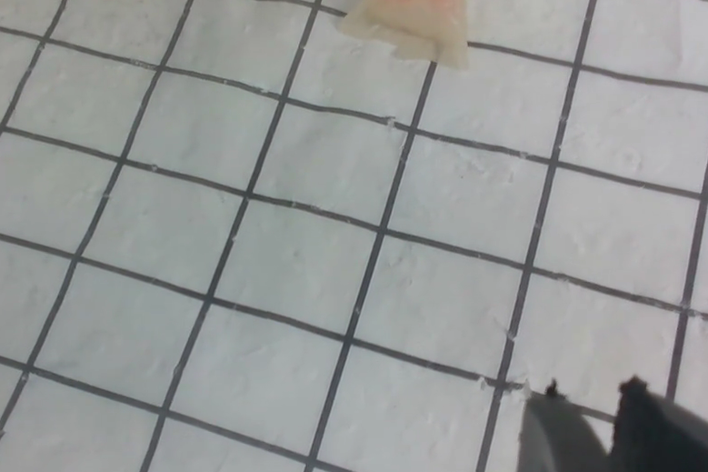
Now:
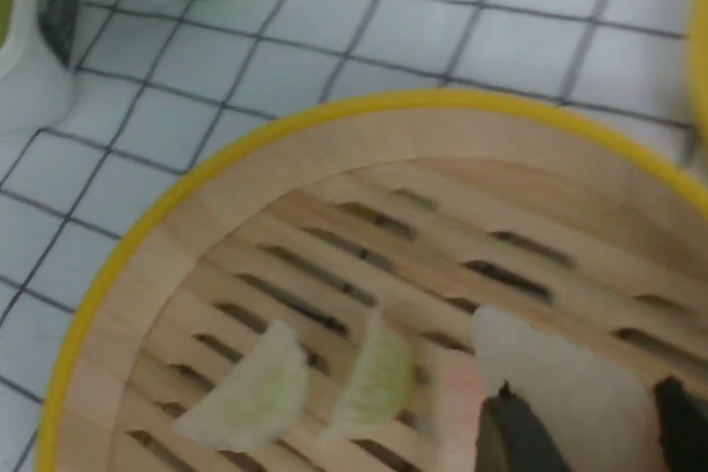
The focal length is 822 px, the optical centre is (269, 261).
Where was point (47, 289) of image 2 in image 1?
out of view
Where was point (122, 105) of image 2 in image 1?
out of view
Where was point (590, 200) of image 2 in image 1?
out of view
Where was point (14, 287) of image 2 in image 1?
out of view
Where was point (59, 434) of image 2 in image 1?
out of view
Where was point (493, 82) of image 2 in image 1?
out of view
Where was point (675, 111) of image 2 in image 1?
out of view
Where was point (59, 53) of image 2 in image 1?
out of view
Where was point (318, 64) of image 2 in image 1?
out of view
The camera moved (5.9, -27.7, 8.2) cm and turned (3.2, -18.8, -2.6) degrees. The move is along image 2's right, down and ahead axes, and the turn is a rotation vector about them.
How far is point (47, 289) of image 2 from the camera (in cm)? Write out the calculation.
In image 1: out of view, so can't triangulate
Depth by eye ~ 38.7 cm
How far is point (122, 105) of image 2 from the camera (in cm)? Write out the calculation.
In image 1: out of view, so can't triangulate
Depth by eye ~ 42.6 cm
